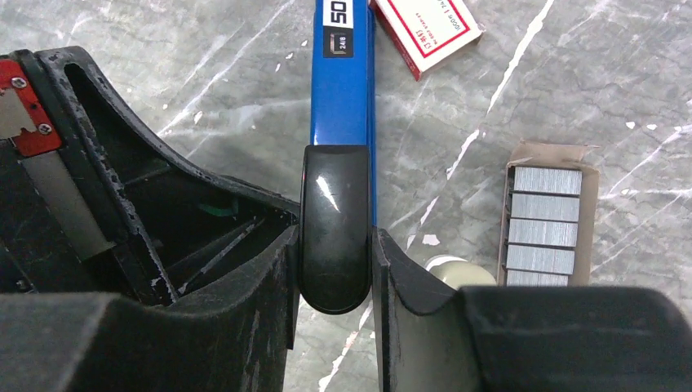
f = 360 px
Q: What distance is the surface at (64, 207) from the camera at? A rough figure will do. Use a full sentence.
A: The surface at (64, 207) sits 8 cm from the camera.
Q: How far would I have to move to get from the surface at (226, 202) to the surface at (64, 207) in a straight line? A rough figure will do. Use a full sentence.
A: In the real scene, the surface at (226, 202) and the surface at (64, 207) are separated by 5 cm, point to point.
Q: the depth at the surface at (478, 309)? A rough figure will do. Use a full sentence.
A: In camera coordinates, the surface at (478, 309) has a depth of 4 cm.
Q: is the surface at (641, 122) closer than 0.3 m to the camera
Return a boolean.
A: true
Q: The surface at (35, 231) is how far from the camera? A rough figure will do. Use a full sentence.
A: The surface at (35, 231) is at a depth of 8 cm.
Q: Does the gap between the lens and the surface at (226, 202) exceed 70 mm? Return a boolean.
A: true
